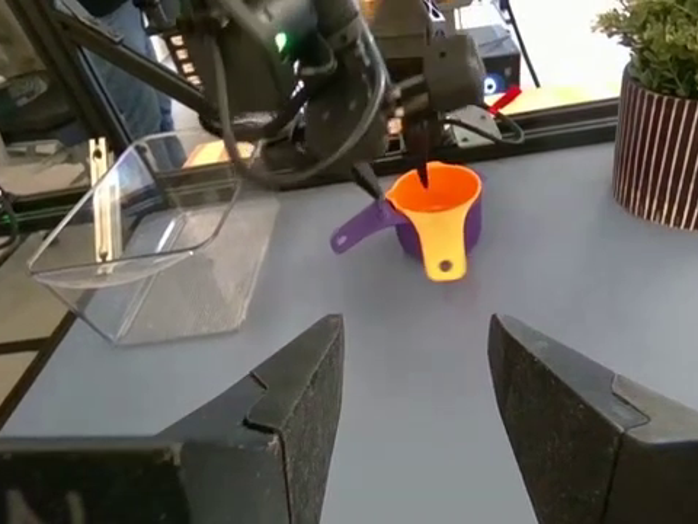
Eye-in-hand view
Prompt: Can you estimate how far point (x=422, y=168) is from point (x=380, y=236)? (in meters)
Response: approx. 0.101 meters

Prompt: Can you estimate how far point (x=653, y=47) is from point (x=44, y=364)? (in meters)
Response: approx. 0.544 meters

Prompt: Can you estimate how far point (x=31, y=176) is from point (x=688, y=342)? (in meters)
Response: approx. 2.315 meters

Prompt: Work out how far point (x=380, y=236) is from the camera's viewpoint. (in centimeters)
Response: approx. 46.5 centimeters

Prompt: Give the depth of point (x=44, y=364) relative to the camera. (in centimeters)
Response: approx. 42.9 centimeters

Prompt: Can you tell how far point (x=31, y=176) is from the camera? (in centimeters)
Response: approx. 201.0 centimeters

